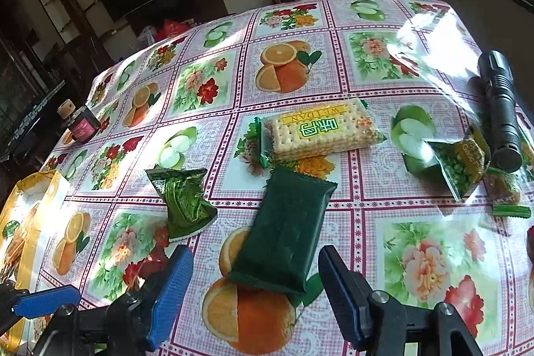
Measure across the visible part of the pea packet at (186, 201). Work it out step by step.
True span ≈ 5.3 cm
Endpoints: (175, 169), (197, 233)
Span in pixels = √((197 − 175)² + (233 − 169)²) = 68 px
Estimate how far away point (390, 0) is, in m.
0.259
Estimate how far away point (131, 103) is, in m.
0.372
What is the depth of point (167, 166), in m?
0.244
